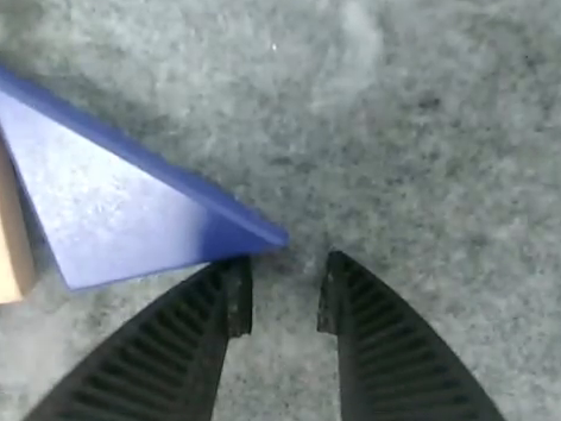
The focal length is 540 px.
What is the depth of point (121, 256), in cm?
11.1
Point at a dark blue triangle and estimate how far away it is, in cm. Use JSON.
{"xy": [123, 214], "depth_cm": 10.8}
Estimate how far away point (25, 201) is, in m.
0.116
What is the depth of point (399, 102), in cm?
11.1
